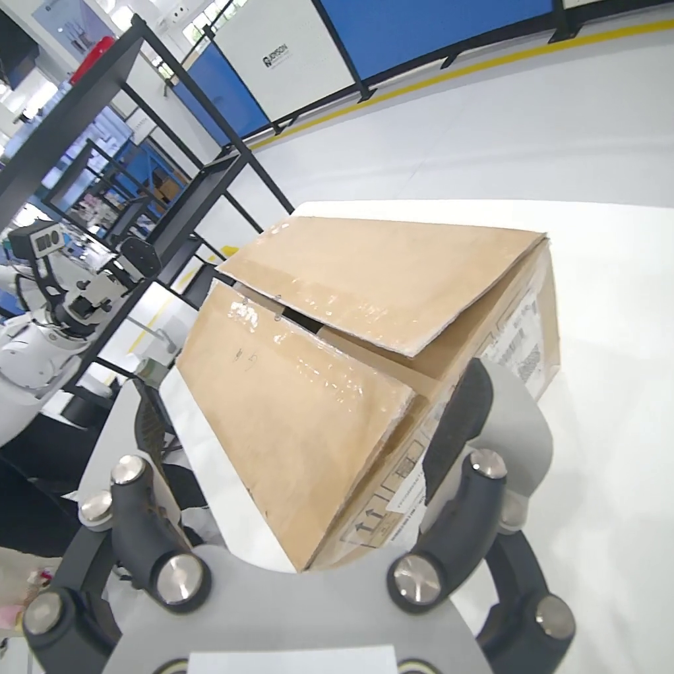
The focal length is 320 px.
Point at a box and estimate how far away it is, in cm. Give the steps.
Position in the image: (321, 370)
Edge pixels: (225, 451), (550, 257)
Size in pixels = sqrt((550 - 225)^2 + (451 - 257)^2) = 378 px
True size ≈ 26.6 cm
Depth = focal length * true size / size in pixels = 320 * 26.6 / 378 = 22.5 cm
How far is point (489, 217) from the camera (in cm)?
43.0
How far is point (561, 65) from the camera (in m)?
1.46
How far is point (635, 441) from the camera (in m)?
0.23
